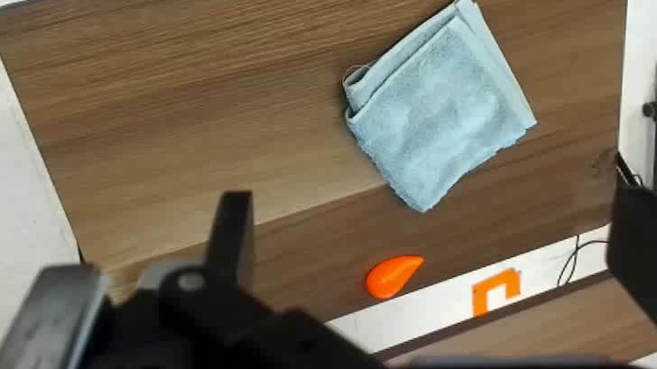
Q: If the towel at (x=441, y=113) were slid sideways to the farther side edge of the photo, which edge would it reach, left or right?
[a] right [b] left
A: b
Q: Which direction, left or right, would a camera pan that heads away from the towel at (x=441, y=113)?
[a] right [b] left
A: b
